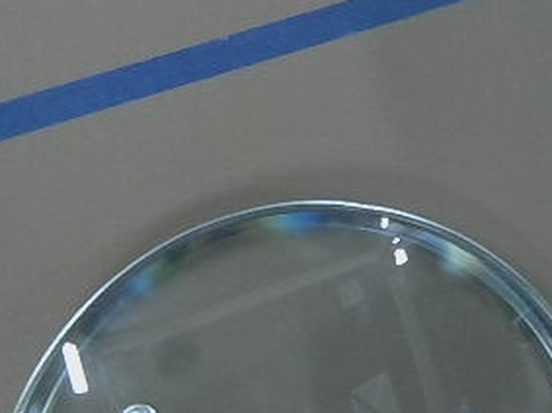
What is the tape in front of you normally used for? Masking or marking surfaces
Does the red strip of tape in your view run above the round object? Yes, but the tape is blue.
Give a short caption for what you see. Clear round object and blue tape on a grey surface
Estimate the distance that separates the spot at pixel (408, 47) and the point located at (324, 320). 3.3 in
